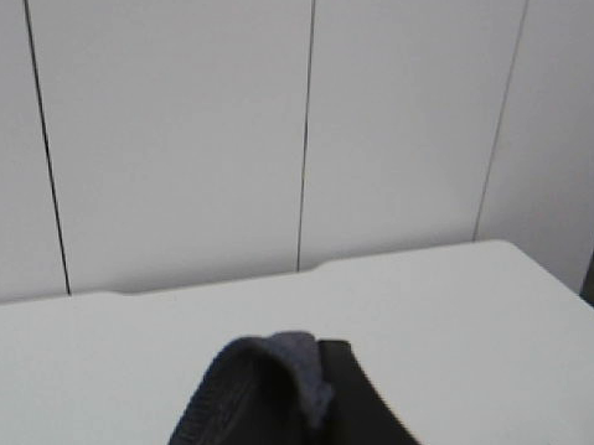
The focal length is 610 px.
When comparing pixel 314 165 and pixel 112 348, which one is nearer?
pixel 112 348

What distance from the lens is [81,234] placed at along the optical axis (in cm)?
100.4

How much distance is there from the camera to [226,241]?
110.0 centimetres

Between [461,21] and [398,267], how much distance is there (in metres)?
0.450

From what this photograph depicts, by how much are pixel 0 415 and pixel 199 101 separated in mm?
519

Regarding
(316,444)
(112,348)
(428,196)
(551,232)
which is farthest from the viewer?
(551,232)

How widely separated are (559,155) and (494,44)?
334 millimetres

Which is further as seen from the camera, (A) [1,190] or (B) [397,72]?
(B) [397,72]

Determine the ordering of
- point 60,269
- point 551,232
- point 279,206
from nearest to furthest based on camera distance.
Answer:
1. point 60,269
2. point 279,206
3. point 551,232

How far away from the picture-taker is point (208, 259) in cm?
110.7

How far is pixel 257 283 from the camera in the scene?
1.085 meters

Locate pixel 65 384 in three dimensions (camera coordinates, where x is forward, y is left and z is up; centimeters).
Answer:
(84.4, 31.5, -22.1)

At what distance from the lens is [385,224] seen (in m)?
1.211

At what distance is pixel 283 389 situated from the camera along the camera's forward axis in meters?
0.096

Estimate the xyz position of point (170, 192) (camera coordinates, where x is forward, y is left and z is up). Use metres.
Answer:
(1.019, 0.210, 0.049)

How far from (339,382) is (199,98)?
0.905 metres

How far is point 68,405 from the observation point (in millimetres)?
811

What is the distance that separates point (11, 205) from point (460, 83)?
2.580 ft

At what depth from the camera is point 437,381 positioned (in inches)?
34.28

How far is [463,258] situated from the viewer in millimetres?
1180

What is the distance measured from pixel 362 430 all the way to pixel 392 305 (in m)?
0.969

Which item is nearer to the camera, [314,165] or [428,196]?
[314,165]

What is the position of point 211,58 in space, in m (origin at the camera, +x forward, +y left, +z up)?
(0.940, 0.130, 0.250)
